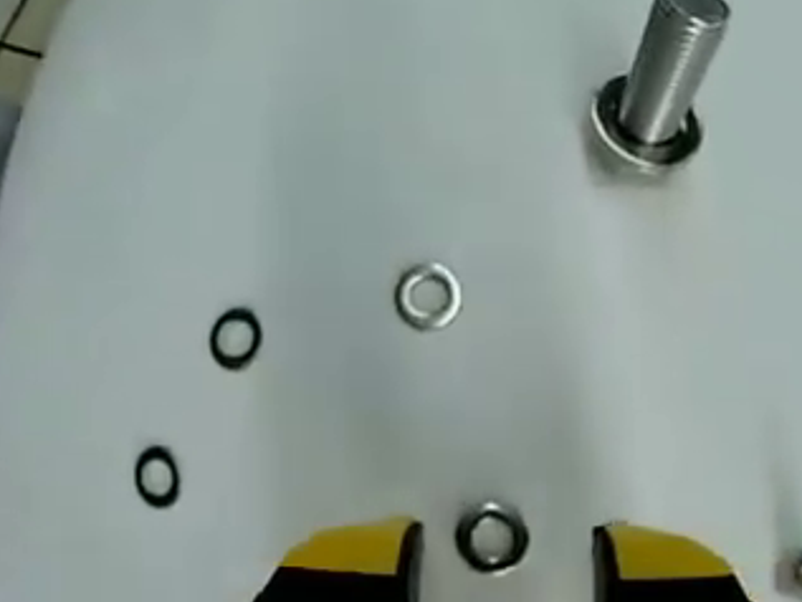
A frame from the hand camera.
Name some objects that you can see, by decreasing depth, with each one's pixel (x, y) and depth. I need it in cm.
- silver metal washer: [441, 276]; 15.6 cm
- black rubber ring: [689, 135]; 15.2 cm
- silver metal washer: [641, 158]; 15.0 cm
- silver metal washer: [479, 517]; 13.5 cm

